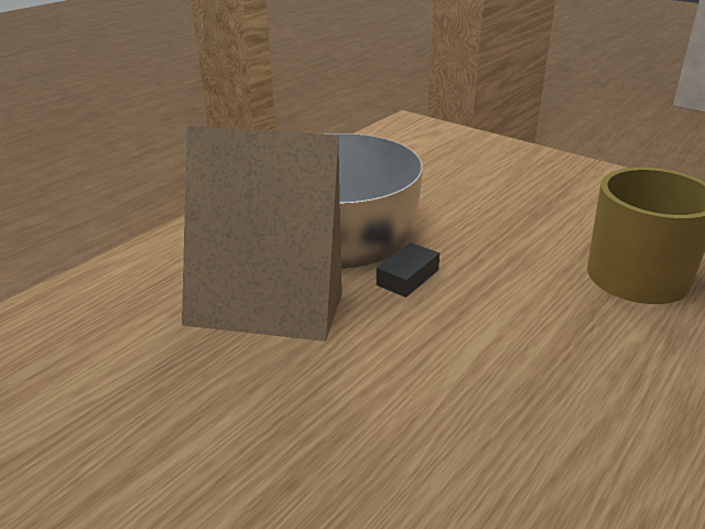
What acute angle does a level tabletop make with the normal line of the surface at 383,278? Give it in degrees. 1
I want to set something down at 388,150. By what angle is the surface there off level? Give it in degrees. 88
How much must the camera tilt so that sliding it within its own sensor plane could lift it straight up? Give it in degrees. 33
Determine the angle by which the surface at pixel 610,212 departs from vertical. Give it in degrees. 2
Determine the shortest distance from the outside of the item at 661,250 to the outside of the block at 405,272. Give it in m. 0.118
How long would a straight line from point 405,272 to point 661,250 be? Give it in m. 0.182
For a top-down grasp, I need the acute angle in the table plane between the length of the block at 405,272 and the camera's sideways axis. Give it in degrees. 53
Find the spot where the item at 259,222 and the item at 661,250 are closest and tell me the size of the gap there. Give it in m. 0.195
